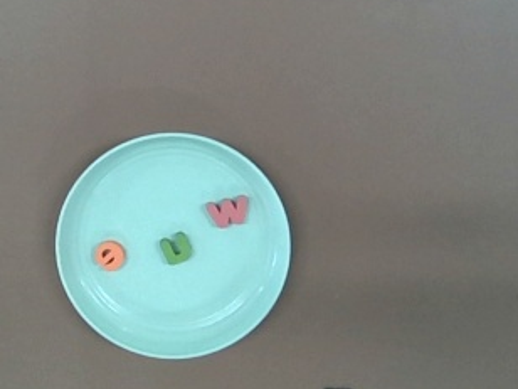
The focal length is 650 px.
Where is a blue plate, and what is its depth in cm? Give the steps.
Location: (147, 192)
Opposite edges: (56, 245), (290, 245)
Size in pixels = 290 - 56 = 234 px
Actual size ≈ 19.8 cm
Distance = focal length · actual size / size in pixels = 650 · 19.8 / 234 = 55.0 cm
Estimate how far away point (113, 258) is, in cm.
56.9
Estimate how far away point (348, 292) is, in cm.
57.6
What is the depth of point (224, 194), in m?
0.56
